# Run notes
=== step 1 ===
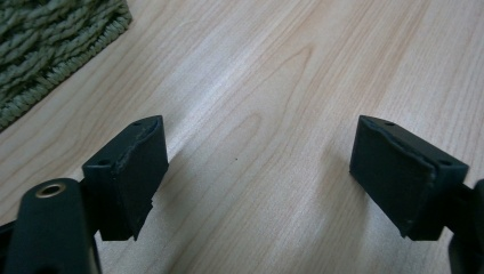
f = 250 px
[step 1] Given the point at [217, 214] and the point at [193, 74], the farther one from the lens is the point at [193, 74].
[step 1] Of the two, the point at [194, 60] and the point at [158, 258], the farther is the point at [194, 60].
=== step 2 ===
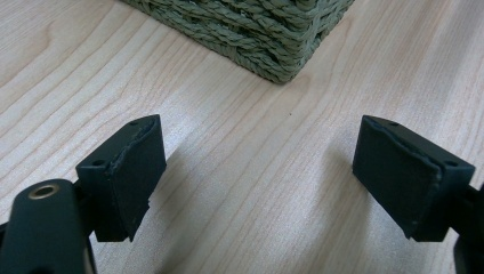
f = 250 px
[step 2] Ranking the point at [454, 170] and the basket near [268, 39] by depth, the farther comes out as the basket near [268, 39].
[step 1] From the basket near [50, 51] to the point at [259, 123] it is 97 mm.
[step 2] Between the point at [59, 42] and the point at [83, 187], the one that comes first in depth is the point at [83, 187].
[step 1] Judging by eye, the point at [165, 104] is 115 mm from the camera.
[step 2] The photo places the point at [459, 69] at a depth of 124 mm.
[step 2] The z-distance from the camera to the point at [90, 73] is 121 mm.
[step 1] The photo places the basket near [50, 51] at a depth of 108 mm.
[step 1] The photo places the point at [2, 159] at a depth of 105 mm.
